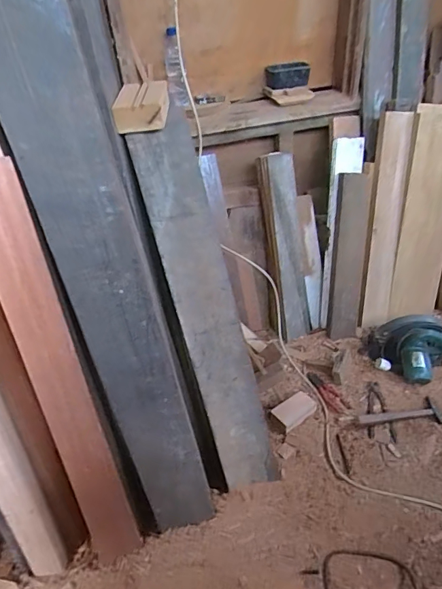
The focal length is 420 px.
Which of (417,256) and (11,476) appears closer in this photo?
(11,476)

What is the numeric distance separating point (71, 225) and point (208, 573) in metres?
0.89

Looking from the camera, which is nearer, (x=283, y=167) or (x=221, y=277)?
(x=221, y=277)

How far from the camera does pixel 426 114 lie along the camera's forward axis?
143.6 cm

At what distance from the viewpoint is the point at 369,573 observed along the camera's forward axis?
1.00 m

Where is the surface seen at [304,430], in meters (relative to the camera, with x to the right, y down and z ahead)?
(0.253, 0.414, 1.260)

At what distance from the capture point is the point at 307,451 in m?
1.21

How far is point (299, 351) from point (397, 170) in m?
0.73

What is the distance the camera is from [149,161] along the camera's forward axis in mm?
958

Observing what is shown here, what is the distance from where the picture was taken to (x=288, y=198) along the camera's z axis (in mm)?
1496

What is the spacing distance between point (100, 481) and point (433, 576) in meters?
0.81

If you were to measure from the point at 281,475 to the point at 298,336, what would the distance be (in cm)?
62.5

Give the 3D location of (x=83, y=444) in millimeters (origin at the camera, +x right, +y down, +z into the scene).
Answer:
(-297, 324, 897)

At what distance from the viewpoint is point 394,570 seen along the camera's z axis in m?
1.00

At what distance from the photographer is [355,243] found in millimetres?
1607

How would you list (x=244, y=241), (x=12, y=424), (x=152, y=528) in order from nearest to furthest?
(x=12, y=424) → (x=152, y=528) → (x=244, y=241)

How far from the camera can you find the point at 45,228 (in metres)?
0.73

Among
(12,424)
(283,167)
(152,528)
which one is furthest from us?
(283,167)

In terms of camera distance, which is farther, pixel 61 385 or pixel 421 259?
pixel 421 259

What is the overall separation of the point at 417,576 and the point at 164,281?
93.0 centimetres

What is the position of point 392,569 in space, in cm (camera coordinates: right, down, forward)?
(41.4, 66.6, 100.5)

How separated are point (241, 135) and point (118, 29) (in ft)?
1.81

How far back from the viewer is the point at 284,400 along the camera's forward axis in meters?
1.34
